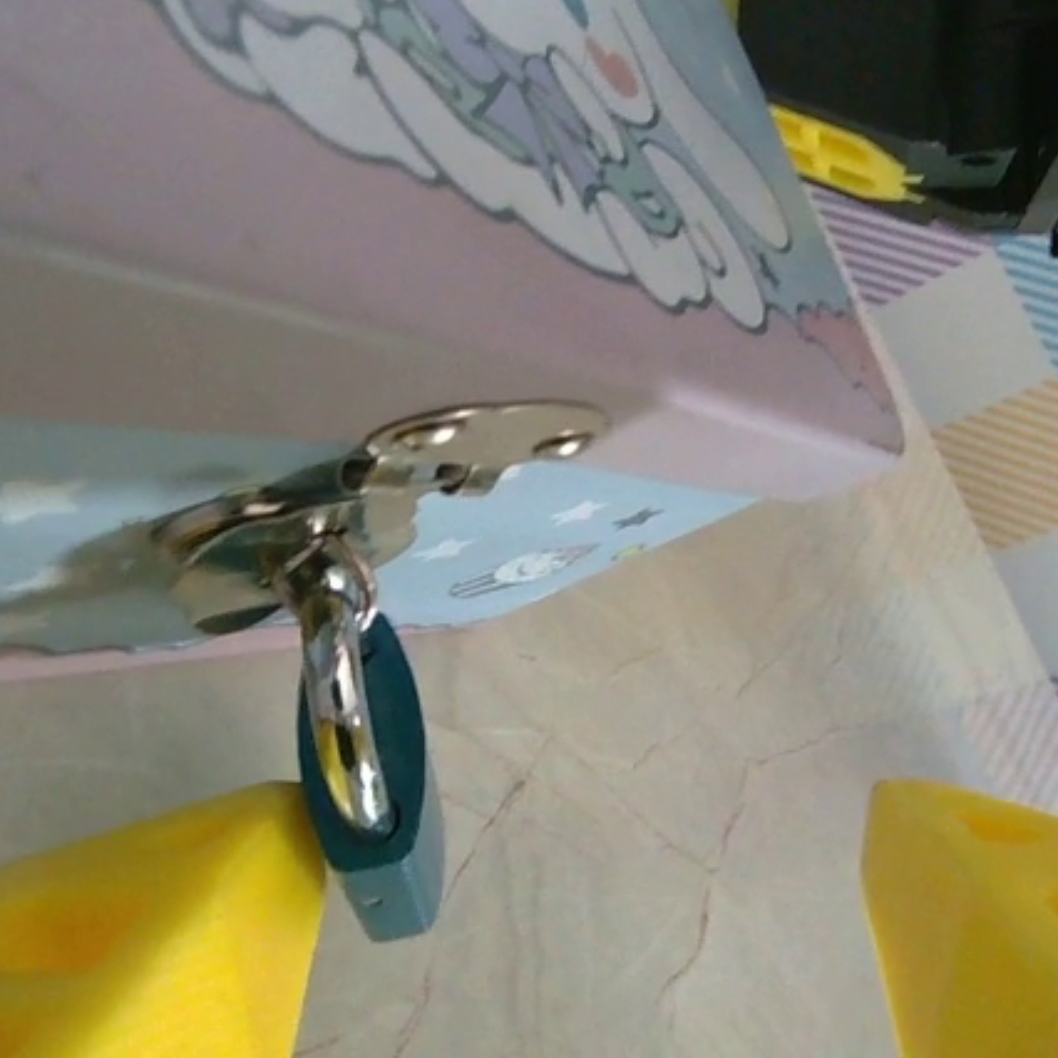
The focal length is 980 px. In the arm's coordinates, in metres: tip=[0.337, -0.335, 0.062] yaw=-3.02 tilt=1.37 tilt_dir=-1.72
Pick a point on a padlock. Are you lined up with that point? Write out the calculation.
Padlock: at (366, 766)
Going straight down, the gripper lands at: (292, 935)
Offset right in the picture ≈ -0.025 m, ignoring height (the point only appears right of the landing spot because of the viewpoint)
Offset up in the picture ≈ -0.002 m
Picture right, in the arm's axes = (cos(yaw), sin(yaw)) = (cos(-3.02), sin(-3.02)) = (-0.993, -0.121)
Picture up, in the arm's axes = (-sin(yaw), cos(yaw)) = (0.121, -0.993)
Move = offset right × picture right + offset up × picture up = -0.025 × (-0.993, -0.121) + (-0.002) × (0.121, -0.993) = (0.025, 0.005) m
Target = tip + move = (0.337, -0.335) + (0.025, 0.005) = (0.362, -0.330) m
Distance to move = √(0.025² + 0.005²) = 0.025 m
Lined up (within 0.02 m)? 0.025 ≥ 0.02, so no
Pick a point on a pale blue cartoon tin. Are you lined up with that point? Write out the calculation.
Pale blue cartoon tin: at (301, 140)
Going straight down, the gripper lands at: (292, 935)
Offset right in the picture ≈ -0.062 m
Offset up in the picture ≈ 0.012 m
Picture right, in the arm's axes = (cos(yaw), sin(yaw)) = (cos(-3.02), sin(-3.02)) = (-0.993, -0.121)
Picture up, in the arm's axes = (-sin(yaw), cos(yaw)) = (0.121, -0.993)
Move = offset right × picture right + offset up × picture up = -0.062 × (-0.993, -0.121) + 0.012 × (0.121, -0.993) = (0.063, -0.004) m
Target = tip + move = (0.337, -0.335) + (0.063, -0.004) = (0.400, -0.339) m
Distance to move = √(0.063² + (-0.004)²) = 0.063 m
Lined up (within 0.02 m)? 0.063 ≥ 0.02, so no
